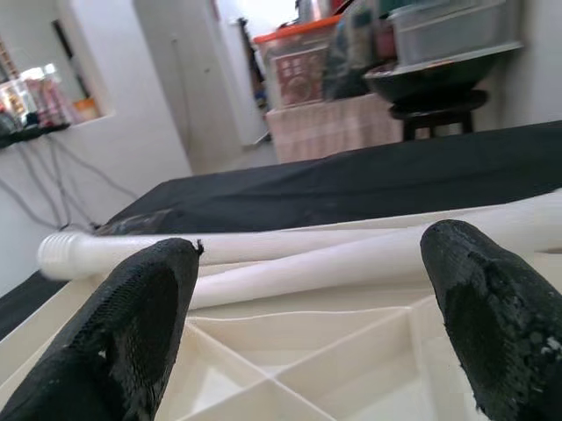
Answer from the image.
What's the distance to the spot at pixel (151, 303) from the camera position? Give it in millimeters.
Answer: approximately 73 millimeters
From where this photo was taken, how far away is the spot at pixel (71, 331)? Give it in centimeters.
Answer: approximately 6.1 centimeters
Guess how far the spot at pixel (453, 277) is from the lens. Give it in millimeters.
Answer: approximately 83 millimeters
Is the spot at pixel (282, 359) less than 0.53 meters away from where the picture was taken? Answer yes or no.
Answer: yes
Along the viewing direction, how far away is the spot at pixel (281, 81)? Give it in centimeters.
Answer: approximately 133.8 centimeters
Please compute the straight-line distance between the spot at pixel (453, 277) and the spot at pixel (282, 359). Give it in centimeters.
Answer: approximately 16.7 centimeters
